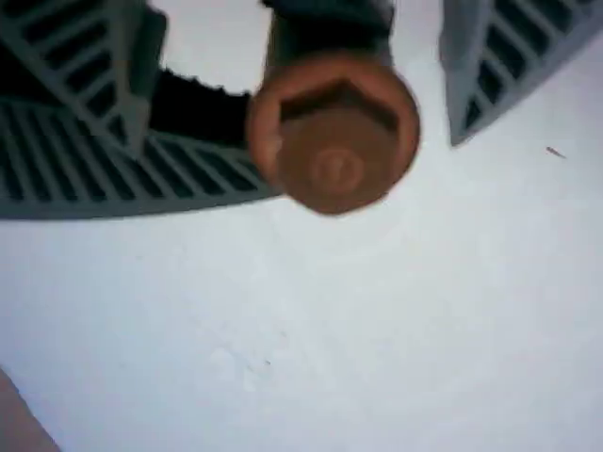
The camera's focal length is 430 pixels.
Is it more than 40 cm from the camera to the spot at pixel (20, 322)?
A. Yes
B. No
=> B
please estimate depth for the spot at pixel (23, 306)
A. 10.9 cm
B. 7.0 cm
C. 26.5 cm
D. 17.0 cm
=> C
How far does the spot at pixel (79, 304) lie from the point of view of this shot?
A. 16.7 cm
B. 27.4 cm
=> B
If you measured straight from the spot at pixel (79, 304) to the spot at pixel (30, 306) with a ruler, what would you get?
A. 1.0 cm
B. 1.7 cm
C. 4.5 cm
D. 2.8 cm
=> D
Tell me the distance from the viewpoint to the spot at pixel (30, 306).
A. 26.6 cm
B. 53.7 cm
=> A
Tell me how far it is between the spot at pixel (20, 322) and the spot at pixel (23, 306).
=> 1.0 cm
